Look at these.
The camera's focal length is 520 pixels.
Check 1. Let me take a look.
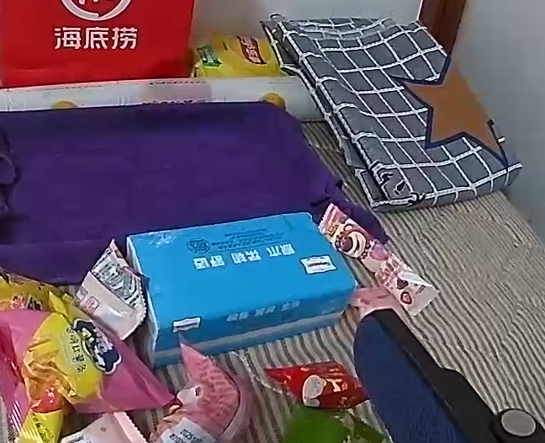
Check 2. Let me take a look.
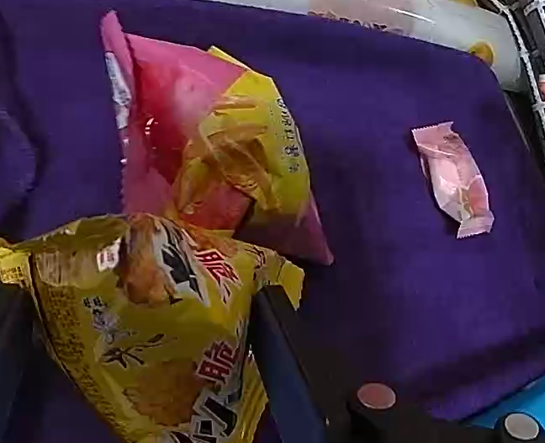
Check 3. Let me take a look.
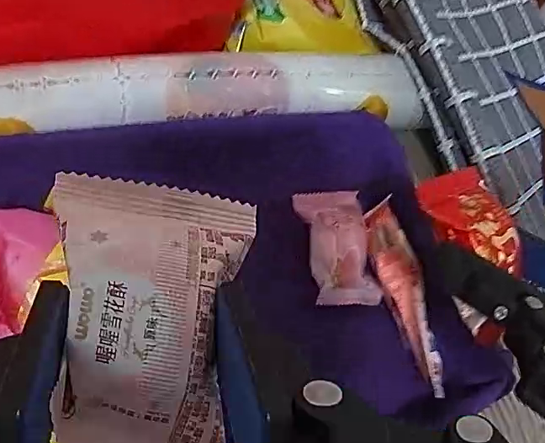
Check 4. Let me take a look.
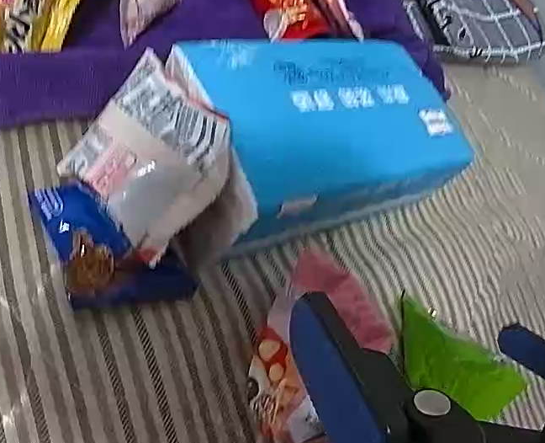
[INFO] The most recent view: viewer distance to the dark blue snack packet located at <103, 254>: 0.20 m
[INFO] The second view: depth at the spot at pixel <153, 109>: 0.17 m
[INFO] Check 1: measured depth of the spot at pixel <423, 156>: 0.61 m
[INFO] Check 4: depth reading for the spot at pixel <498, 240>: 0.34 m
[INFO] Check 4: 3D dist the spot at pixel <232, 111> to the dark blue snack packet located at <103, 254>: 0.08 m
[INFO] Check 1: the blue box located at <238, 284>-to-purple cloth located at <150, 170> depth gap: 0.16 m
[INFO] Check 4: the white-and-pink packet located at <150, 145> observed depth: 0.19 m
